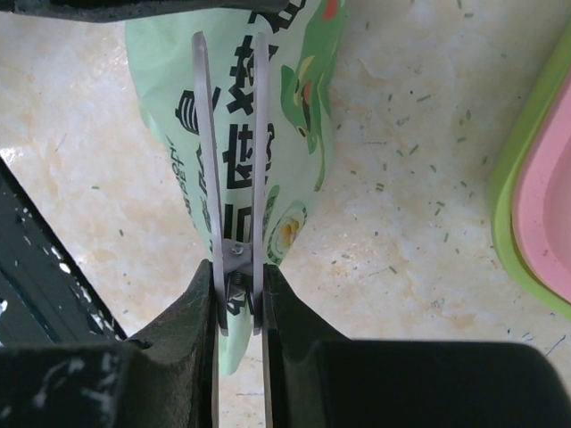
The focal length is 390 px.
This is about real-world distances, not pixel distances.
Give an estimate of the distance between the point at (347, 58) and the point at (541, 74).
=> around 136 mm
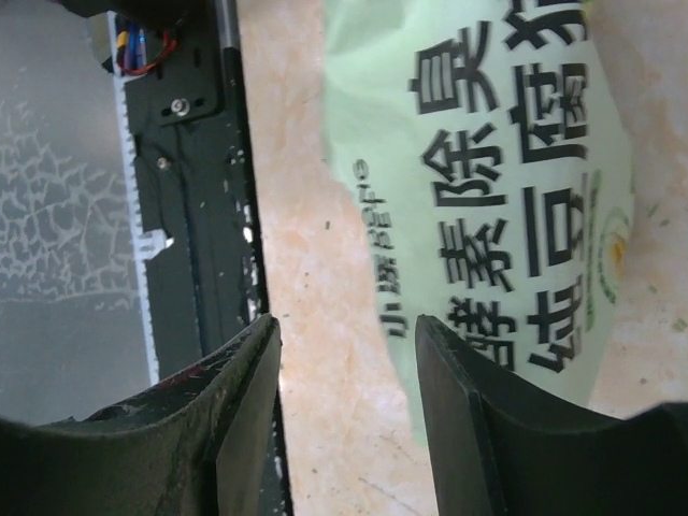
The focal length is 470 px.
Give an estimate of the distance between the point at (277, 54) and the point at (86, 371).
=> around 351 mm
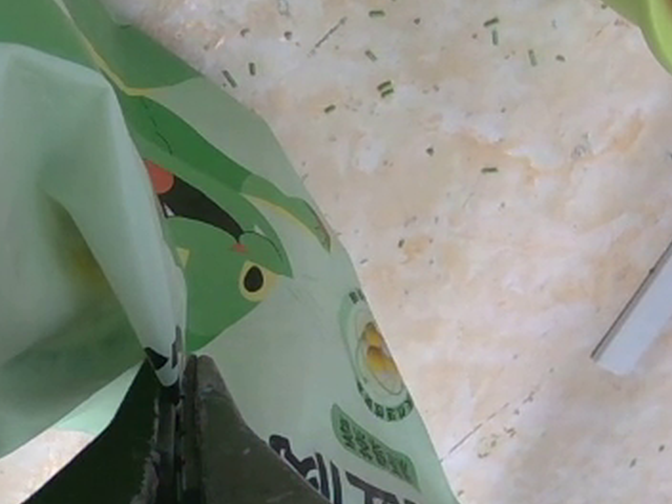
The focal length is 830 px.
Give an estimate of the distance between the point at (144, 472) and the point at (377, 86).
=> around 253 mm
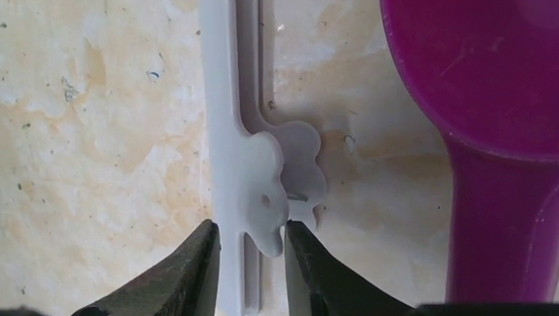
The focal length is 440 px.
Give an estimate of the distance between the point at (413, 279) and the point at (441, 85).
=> around 85 mm
